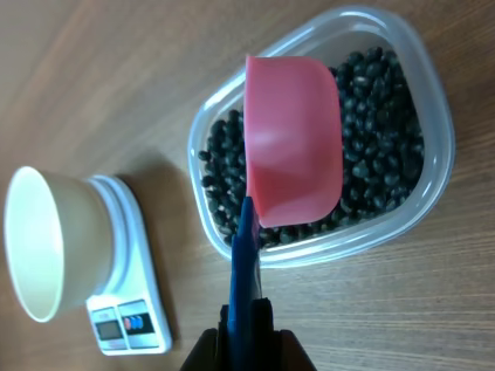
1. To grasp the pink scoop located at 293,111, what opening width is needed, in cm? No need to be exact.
4 centimeters
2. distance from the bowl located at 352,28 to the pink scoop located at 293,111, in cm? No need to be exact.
8 centimeters
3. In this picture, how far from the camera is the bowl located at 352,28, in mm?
185 millimeters
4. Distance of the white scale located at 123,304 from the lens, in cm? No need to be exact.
44 centimeters
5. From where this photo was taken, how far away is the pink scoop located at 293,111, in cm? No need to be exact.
14 centimeters
